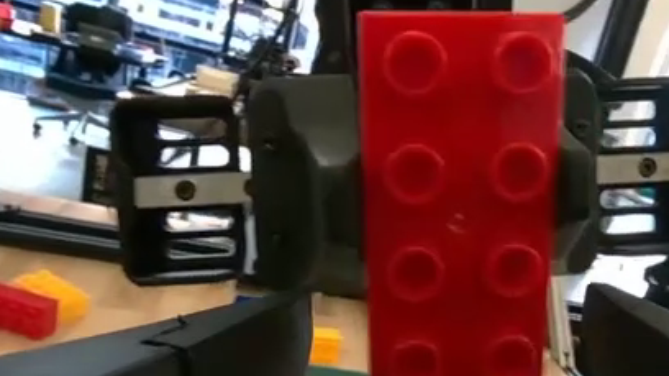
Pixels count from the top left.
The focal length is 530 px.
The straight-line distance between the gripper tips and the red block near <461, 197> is 28 millimetres.
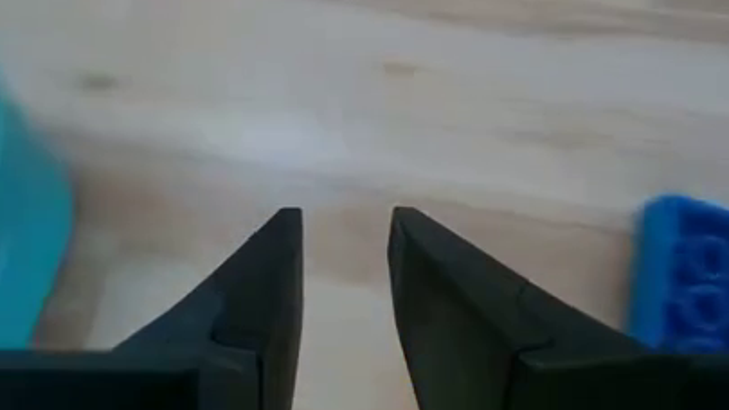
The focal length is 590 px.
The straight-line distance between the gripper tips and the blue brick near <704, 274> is 148 millimetres.
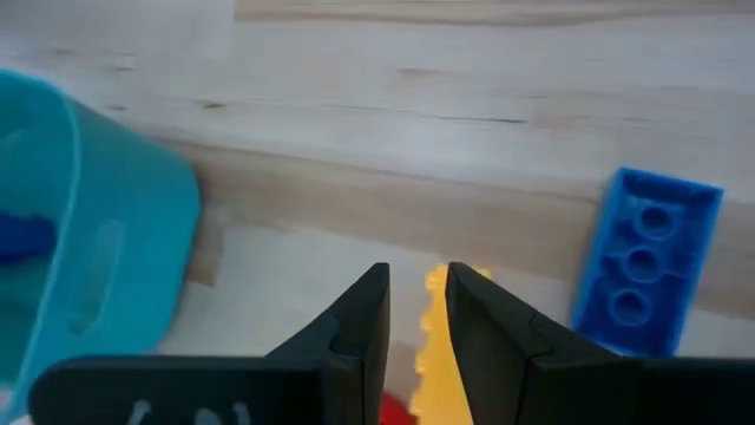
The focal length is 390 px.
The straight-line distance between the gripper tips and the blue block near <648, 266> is 94 millimetres.
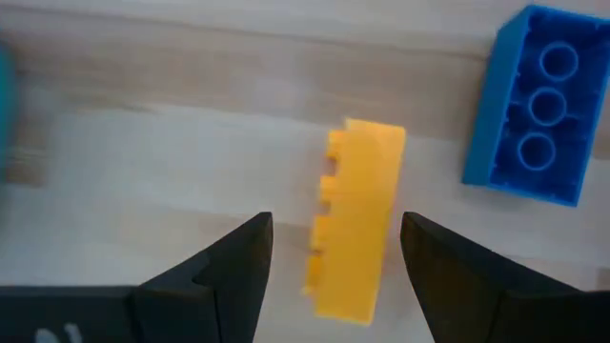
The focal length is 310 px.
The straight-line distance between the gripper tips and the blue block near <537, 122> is 80 millimetres.
